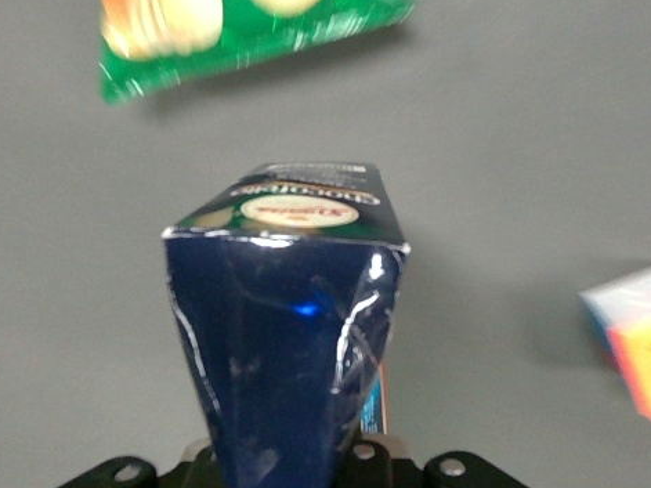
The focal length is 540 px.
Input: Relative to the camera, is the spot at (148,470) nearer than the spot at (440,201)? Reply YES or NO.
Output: YES
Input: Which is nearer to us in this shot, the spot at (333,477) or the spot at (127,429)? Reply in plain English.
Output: That's the spot at (333,477).
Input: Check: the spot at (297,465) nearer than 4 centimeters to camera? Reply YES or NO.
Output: NO
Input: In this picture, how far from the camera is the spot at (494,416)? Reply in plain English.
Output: Roughly 36.4 centimeters.
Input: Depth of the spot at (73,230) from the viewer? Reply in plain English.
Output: Its depth is about 37.0 centimeters.
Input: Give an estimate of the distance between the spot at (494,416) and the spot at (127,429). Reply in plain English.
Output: I get 26.2 centimeters.
